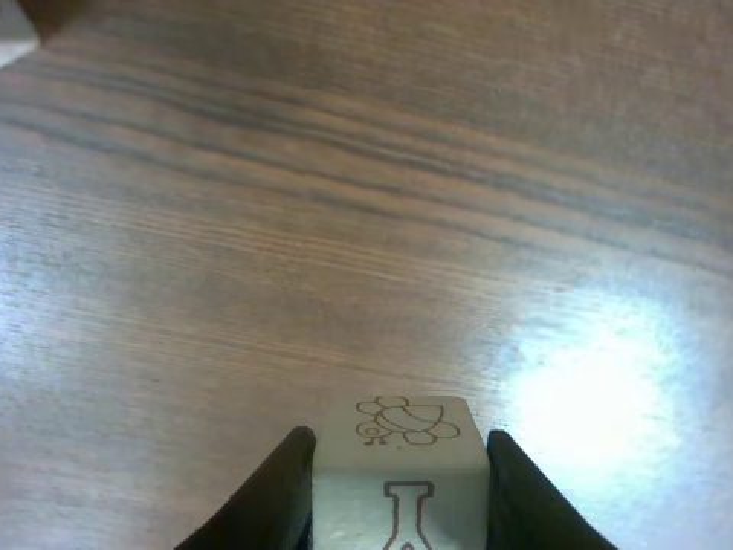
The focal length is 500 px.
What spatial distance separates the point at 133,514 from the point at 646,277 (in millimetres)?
265

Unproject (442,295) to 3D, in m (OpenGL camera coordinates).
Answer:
(0.030, -0.008, -0.192)

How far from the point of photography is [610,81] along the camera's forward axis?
0.512 feet

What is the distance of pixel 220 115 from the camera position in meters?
0.170

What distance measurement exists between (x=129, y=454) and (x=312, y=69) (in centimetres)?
19.3

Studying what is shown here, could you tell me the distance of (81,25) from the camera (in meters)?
0.161

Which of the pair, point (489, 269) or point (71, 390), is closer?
point (489, 269)

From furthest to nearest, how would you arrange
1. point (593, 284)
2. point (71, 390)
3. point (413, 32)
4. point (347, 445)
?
point (71, 390), point (593, 284), point (413, 32), point (347, 445)

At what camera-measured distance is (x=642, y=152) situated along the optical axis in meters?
0.164

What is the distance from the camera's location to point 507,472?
74mm

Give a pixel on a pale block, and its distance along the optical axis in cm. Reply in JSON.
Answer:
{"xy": [402, 433], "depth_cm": 8.7}

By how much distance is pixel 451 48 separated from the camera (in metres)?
0.156

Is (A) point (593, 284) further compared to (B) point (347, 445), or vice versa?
(A) point (593, 284)

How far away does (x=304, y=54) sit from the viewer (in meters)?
0.160

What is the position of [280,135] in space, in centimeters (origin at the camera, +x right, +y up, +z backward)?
(-2.9, 4.8, -17.1)

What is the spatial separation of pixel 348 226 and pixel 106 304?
0.341ft

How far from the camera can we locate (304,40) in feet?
0.519

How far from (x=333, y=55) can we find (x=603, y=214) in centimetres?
10.9
